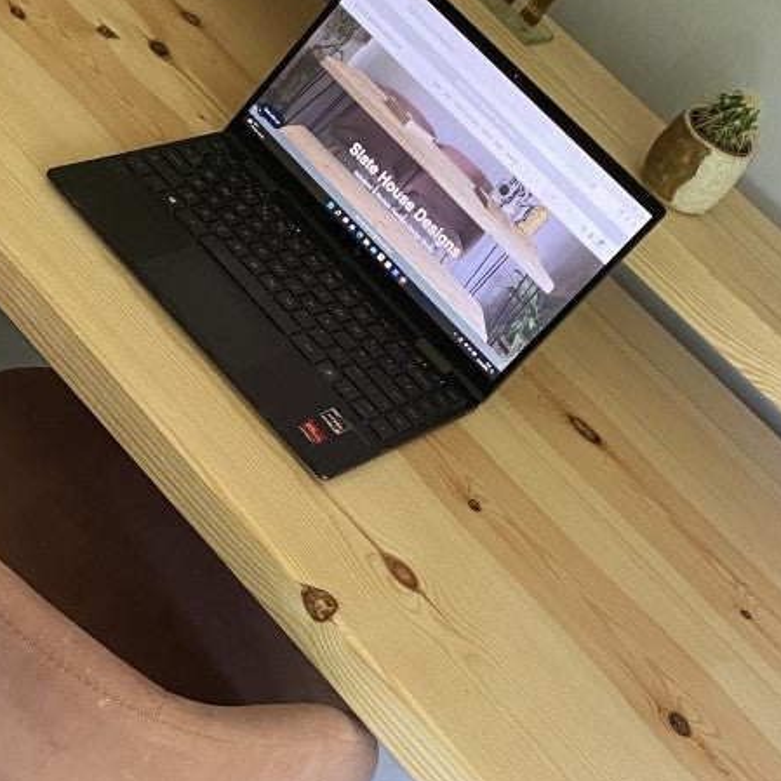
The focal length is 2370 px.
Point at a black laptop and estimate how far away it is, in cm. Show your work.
Position in the image: (373, 221)
Edge pixels: (145, 280), (613, 162)
Apparent size = √((613 - 145)² + (280 - 162)²) = 483 px
Actual size ≈ 31.5 cm
Distance from the camera = focal length · actual size / apparent size = 2370 · 31.5 / 483 = 154.6 cm
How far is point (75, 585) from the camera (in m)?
1.575
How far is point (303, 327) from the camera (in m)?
1.526
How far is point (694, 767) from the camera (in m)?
1.432
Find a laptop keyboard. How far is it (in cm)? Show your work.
Position in the image: (301, 289)
Edge pixels: (160, 148), (433, 423)
Apparent size = √((433 - 160)² + (423 - 148)²) = 387 px
Actual size ≈ 25.2 cm
Distance from the camera = focal length · actual size / apparent size = 2370 · 25.2 / 387 = 154.3 cm
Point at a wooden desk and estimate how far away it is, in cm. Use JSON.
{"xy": [453, 557], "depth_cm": 146.0}
